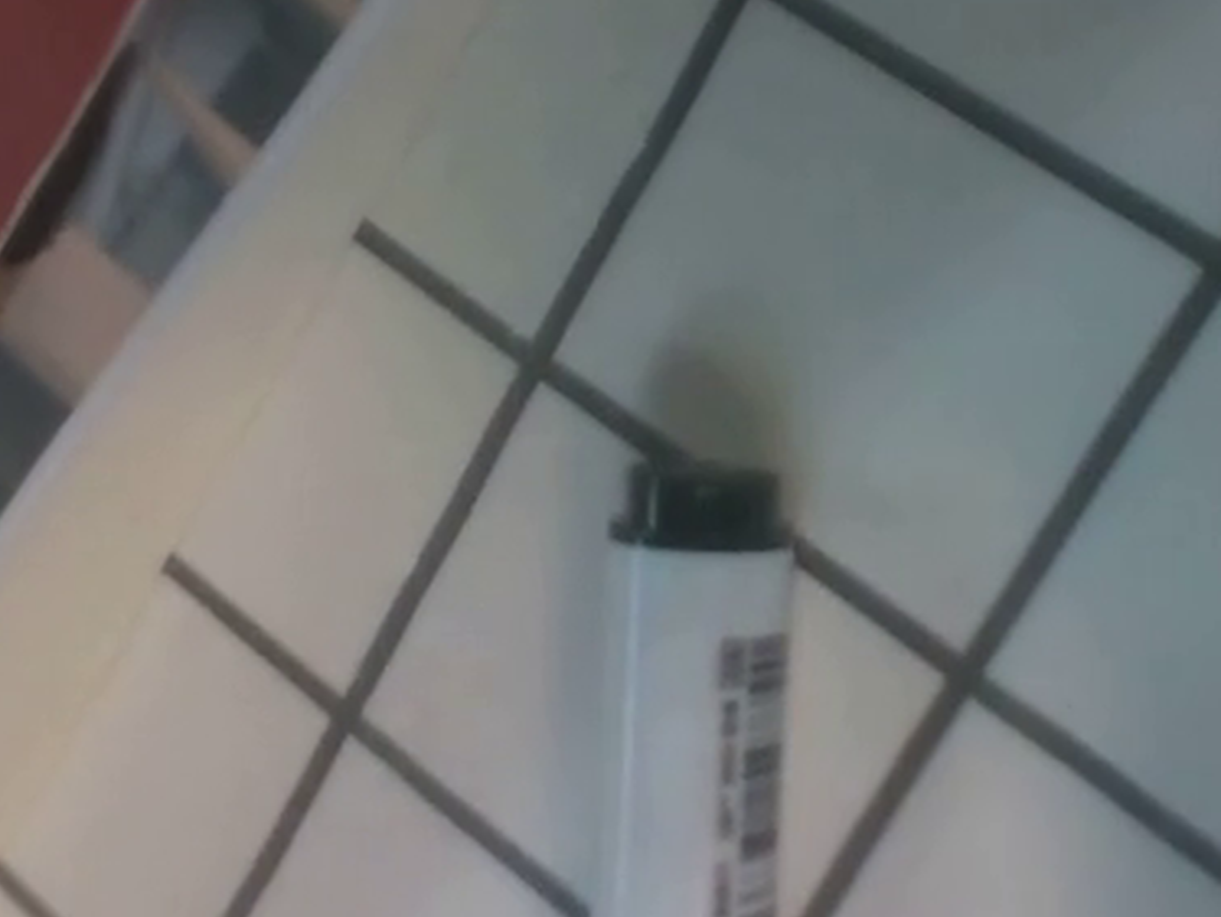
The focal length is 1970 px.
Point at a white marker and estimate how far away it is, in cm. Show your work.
Position in the image: (687, 905)
Edge pixels: (613, 794), (779, 801)
Apparent size = √((779 - 613)² + (801 - 794)²) = 166 px
True size ≈ 1.5 cm
Depth = focal length · true size / apparent size = 1970 · 1.5 / 166 = 17.8 cm
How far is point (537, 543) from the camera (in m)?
0.19
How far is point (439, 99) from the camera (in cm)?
19.7
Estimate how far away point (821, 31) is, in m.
0.18
